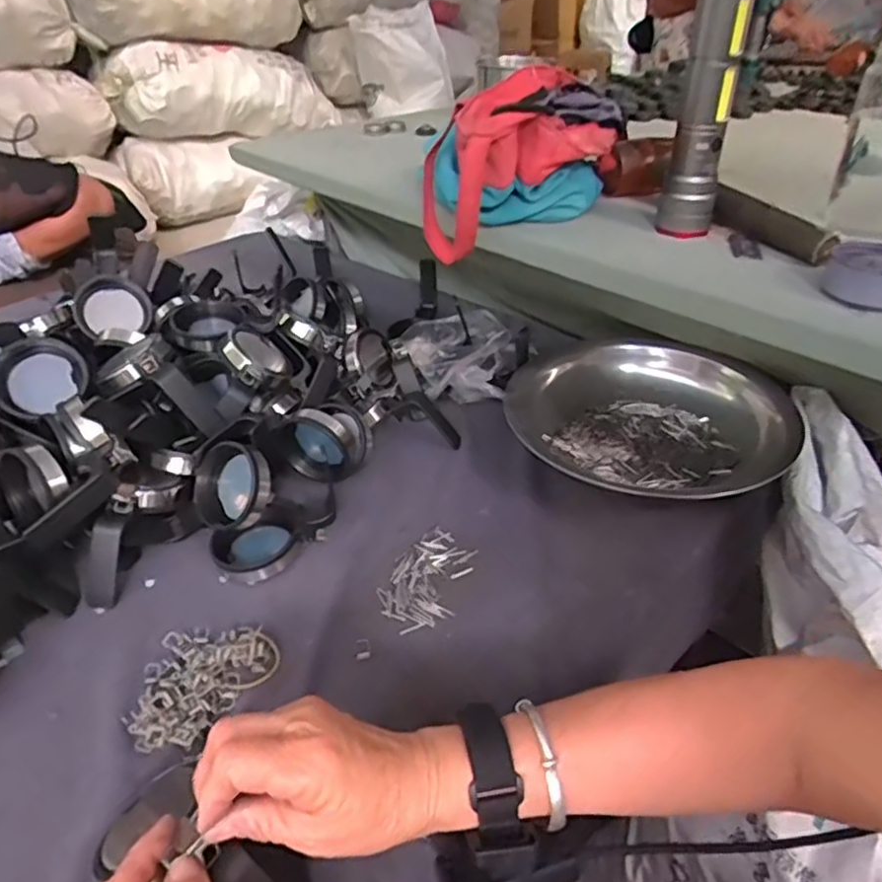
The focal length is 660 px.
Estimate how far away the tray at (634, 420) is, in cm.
65.9
